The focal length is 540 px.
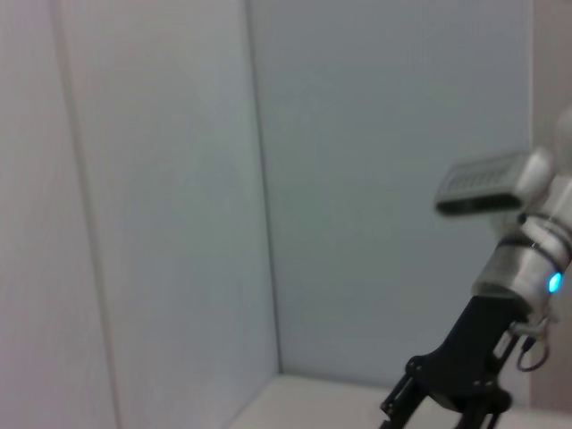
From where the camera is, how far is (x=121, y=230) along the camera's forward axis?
553 millimetres

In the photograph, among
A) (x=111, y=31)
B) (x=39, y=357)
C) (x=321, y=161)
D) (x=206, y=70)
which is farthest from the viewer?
(x=321, y=161)

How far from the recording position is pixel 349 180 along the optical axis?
0.81m

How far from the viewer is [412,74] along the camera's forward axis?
74.7 cm

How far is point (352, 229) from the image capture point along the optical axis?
816 mm

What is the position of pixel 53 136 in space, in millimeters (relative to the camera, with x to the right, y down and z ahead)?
(-197, -70, 476)

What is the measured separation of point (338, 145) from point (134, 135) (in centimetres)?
33.2

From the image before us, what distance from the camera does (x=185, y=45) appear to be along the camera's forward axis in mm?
656

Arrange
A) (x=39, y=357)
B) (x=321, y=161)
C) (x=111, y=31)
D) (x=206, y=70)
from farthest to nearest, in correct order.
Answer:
1. (x=321, y=161)
2. (x=206, y=70)
3. (x=111, y=31)
4. (x=39, y=357)

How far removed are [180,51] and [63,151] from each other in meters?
0.22

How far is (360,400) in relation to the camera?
2.710ft

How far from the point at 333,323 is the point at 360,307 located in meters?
0.05

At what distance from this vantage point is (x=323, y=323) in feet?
2.82

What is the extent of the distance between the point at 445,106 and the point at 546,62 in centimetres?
102.5

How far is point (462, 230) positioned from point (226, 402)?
1.317 feet

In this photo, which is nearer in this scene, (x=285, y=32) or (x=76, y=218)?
(x=76, y=218)

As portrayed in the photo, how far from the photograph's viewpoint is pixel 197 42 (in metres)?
0.68

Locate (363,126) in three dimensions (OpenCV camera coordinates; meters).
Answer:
(0.119, -0.131, 0.784)

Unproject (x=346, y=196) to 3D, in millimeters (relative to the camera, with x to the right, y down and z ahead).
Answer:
(99, -31, 811)

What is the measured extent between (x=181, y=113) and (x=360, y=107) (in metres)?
0.27

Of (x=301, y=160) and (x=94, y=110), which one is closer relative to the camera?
(x=94, y=110)

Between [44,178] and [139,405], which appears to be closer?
[44,178]

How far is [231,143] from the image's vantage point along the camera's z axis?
754 mm
